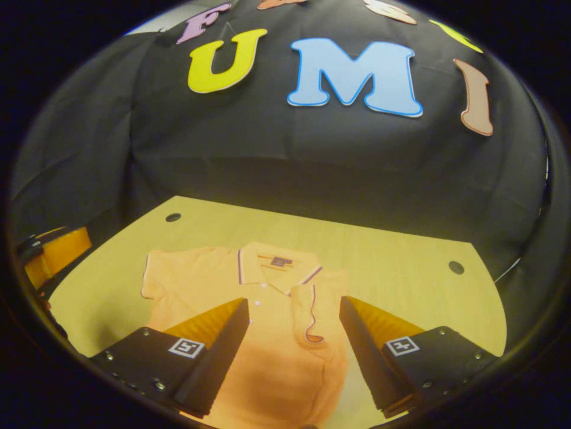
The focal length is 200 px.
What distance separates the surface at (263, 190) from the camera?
approximately 22.4 inches
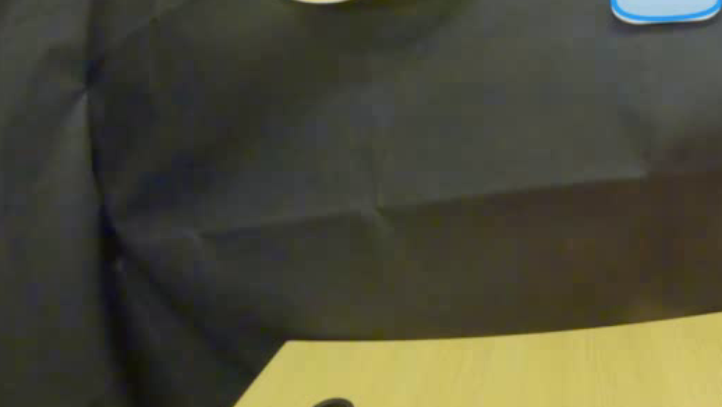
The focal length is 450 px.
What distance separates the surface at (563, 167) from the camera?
approximately 16.2 inches
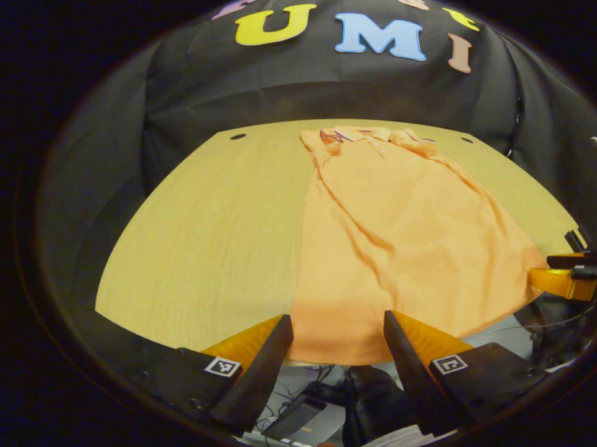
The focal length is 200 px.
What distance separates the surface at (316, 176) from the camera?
approximately 13.5 inches
